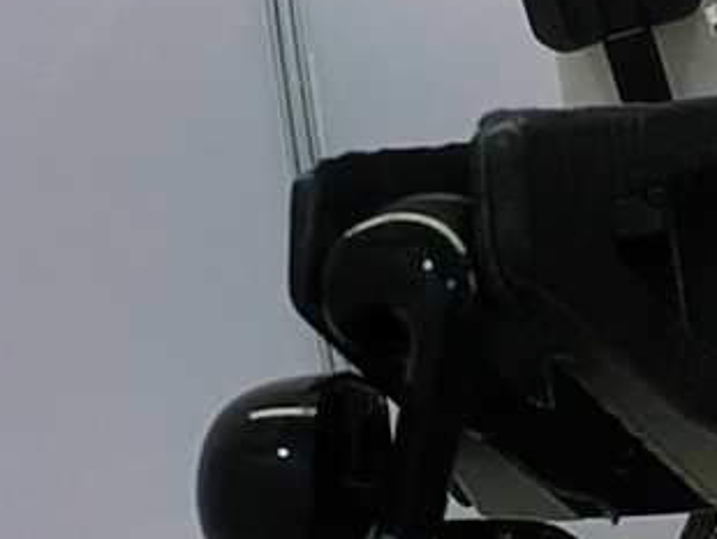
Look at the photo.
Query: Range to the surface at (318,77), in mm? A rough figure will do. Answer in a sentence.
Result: The depth is 998 mm.
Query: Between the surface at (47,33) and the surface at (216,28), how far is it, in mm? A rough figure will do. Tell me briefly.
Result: About 241 mm apart.
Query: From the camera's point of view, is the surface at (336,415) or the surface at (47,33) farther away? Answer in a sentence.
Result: The surface at (47,33) is further away.
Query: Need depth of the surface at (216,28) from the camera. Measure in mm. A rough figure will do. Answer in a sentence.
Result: I'd estimate 923 mm.
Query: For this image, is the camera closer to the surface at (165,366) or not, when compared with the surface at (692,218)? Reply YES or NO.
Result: NO
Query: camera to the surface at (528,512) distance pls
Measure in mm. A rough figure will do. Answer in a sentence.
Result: It's 118 mm away.
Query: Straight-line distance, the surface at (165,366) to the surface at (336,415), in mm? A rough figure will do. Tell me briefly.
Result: 772 mm or so.
